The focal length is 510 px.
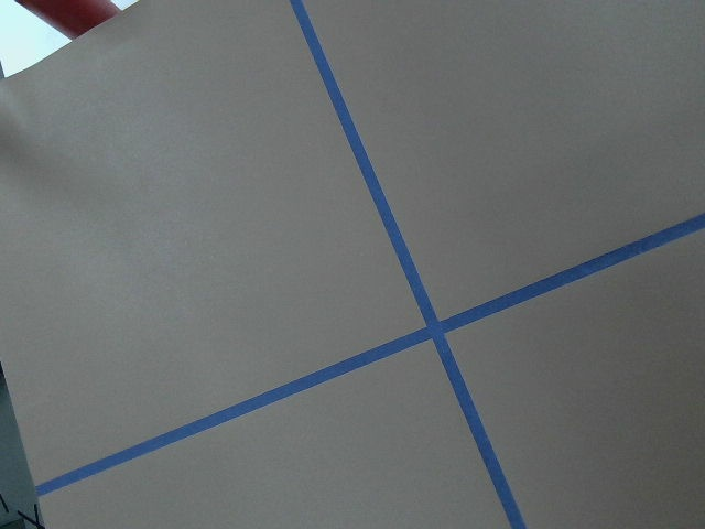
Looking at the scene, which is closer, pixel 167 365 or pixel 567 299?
pixel 567 299

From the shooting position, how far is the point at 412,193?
0.413 meters

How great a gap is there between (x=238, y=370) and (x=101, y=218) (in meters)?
0.196

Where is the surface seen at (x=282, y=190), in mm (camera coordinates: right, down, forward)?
(-60, -66, 439)

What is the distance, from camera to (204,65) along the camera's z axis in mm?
468

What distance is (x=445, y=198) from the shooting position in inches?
16.00

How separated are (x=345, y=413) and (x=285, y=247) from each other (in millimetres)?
145

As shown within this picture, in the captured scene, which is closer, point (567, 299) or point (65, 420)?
point (567, 299)

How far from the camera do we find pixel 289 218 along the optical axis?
435mm

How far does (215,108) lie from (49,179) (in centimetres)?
18.3

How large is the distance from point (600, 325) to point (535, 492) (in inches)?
5.10

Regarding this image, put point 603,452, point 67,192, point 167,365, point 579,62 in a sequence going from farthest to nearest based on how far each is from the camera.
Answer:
point 67,192 > point 167,365 > point 579,62 > point 603,452

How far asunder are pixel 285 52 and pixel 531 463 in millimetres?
390

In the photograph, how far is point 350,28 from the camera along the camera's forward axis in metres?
0.439

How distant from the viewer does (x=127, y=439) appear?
44.8cm

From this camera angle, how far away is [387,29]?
43.1cm

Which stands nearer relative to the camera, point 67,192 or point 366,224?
point 366,224

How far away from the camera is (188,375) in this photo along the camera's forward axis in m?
0.441

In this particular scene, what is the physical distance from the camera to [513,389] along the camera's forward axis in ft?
1.250

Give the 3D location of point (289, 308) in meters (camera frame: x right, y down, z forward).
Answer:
(-0.053, 0.034, 0.427)

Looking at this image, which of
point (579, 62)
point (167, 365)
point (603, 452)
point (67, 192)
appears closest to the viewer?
point (603, 452)

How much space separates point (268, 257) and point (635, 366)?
293 millimetres

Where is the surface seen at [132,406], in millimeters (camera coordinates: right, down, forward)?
(-194, 122, 451)
